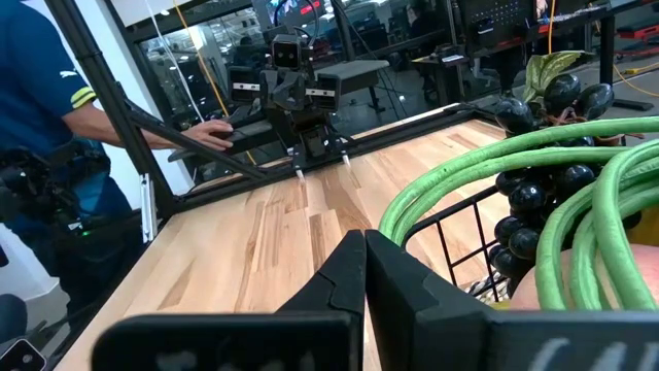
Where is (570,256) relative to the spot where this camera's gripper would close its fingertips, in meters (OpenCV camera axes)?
(0.087, 0.011, 0.028)

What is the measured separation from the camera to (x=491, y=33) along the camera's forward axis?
7.244ft

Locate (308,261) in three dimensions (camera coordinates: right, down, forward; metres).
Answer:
(-0.036, 0.099, 0.433)

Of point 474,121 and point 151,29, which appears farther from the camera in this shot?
point 151,29

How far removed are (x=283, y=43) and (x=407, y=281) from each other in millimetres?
553

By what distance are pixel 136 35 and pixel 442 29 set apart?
124.48 inches

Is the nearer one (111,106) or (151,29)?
(111,106)

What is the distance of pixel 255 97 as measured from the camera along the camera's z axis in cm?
56.6

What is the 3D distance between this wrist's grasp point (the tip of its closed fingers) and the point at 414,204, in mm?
46

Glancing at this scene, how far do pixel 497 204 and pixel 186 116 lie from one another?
3729 mm

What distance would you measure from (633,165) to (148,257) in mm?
648

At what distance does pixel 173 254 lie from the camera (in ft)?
1.852

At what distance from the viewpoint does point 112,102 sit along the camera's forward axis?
0.650 m

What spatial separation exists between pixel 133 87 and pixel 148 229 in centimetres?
313.7

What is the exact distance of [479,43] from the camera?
7.280 ft

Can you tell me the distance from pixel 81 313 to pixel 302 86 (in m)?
0.465

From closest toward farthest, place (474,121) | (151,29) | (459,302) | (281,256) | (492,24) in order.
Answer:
(459,302) → (281,256) → (474,121) → (492,24) → (151,29)

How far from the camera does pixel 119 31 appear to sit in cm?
318.4

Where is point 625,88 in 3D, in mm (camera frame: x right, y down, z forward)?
(2644, -883, 3006)

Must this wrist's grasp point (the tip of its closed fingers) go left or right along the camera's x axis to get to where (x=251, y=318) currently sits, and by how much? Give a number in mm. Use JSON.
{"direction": "left", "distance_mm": 19}

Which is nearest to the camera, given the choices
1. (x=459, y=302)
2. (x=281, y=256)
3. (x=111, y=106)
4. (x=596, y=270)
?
(x=459, y=302)

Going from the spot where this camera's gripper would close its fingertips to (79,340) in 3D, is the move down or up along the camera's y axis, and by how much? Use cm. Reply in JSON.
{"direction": "down", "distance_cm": 17.7}

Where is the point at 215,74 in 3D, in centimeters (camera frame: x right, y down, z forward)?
(-126.2, -115.7, 348.2)

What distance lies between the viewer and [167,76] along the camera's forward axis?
3.450 metres

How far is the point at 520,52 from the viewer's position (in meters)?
2.594

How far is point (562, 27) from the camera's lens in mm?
2278

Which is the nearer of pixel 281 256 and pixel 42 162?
pixel 281 256
